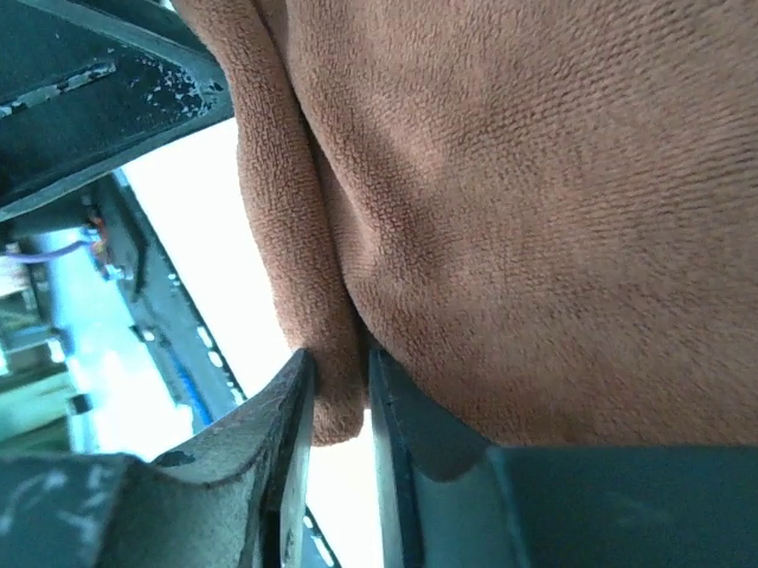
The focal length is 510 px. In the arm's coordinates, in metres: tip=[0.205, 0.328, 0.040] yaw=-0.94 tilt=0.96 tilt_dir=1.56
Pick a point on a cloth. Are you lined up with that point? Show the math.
Cloth: at (551, 174)
Going straight down, the gripper lands at: (344, 357)
Error right in the picture ~ 0.051 m
Error up in the picture ~ 0.058 m
Picture right, in the arm's axes = (cos(yaw), sin(yaw)) = (cos(-0.94), sin(-0.94)) = (0.590, -0.808)
Picture up, in the arm's axes = (-sin(yaw), cos(yaw)) = (0.808, 0.590)
Move = error right * picture right + error up * picture up = 0.051 * (0.590, -0.808) + 0.058 * (0.808, 0.590) = (0.077, -0.007) m
Target = tip + move = (0.205, 0.328) + (0.077, -0.007) = (0.282, 0.321) m
Distance to move = sqrt(0.077**2 + (-0.007)**2) = 0.077 m
Lined up (within 0.02 m)? 0.077 >= 0.02, so no
